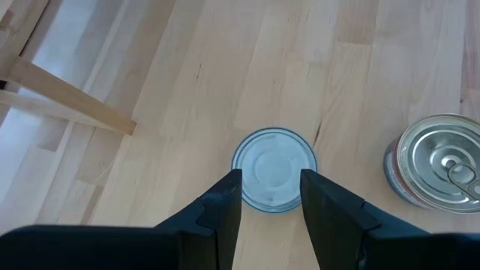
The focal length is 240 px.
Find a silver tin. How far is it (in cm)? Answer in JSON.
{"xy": [432, 156], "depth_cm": 20.8}
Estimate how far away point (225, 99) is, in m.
0.30
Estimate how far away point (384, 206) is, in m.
0.24
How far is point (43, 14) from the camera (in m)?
0.40
